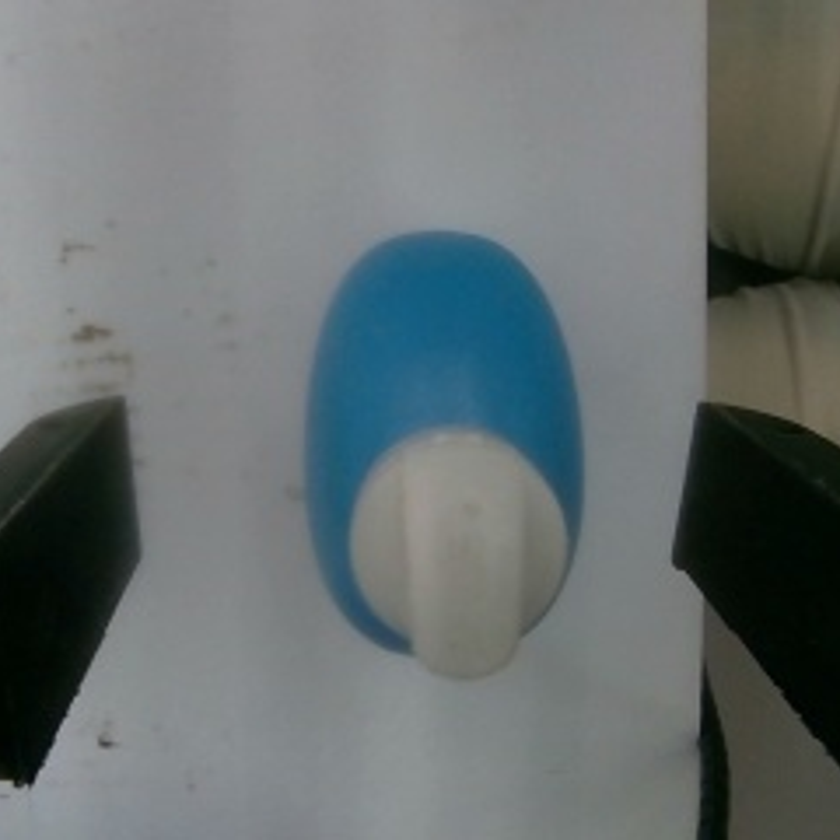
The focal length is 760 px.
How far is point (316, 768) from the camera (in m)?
0.330
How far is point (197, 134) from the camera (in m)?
0.285
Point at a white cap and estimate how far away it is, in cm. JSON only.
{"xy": [460, 519], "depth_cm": 10.7}
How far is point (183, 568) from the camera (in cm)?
31.7
